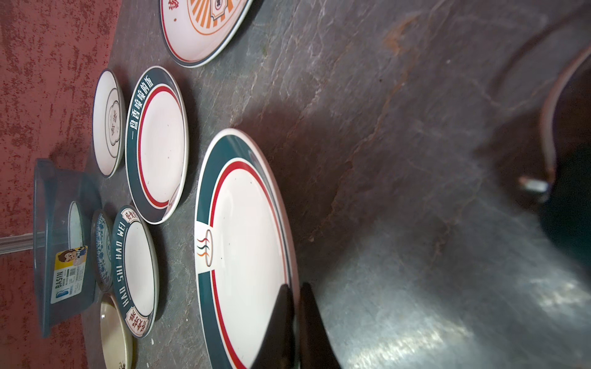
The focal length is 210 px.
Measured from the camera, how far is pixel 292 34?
153 mm

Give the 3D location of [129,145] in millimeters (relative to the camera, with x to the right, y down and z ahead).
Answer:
(-247, -48, 315)

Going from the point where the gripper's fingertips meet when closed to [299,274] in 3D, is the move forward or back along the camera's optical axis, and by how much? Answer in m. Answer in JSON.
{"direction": "forward", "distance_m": 0.059}

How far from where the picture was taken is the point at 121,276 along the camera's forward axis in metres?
0.360

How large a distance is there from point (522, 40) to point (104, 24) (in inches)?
23.69

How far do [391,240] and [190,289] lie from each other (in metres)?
0.236

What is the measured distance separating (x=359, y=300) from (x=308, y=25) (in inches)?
6.86

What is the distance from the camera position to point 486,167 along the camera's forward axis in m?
0.093

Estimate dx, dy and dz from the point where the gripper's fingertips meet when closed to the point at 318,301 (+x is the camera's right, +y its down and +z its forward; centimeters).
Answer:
(2.0, 2.9, 5.0)

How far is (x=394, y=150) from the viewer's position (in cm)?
11.4

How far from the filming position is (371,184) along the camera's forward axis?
122 mm

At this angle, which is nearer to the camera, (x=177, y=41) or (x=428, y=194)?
(x=428, y=194)

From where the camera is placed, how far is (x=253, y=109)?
0.586 ft

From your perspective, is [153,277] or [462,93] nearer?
[462,93]

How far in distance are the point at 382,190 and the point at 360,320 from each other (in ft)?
0.251

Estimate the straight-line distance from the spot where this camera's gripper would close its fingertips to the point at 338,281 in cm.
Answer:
5.3

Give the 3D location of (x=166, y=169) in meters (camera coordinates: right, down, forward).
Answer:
(-0.162, -0.012, 0.267)

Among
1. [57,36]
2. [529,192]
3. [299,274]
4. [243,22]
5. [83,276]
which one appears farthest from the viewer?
[83,276]

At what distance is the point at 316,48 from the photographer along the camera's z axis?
0.141 m

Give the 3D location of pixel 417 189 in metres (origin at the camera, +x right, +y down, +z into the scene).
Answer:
(0.066, 0.005, 0.108)

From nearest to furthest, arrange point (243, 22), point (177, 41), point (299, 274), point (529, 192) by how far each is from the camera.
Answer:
point (529, 192)
point (299, 274)
point (243, 22)
point (177, 41)

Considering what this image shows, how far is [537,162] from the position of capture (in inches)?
3.30

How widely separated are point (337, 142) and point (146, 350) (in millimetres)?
427

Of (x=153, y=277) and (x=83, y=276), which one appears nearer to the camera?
(x=153, y=277)

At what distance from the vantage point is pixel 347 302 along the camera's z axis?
132 mm

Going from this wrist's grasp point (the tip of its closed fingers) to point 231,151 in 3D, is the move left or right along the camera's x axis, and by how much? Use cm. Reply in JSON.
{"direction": "left", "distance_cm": 4.6}
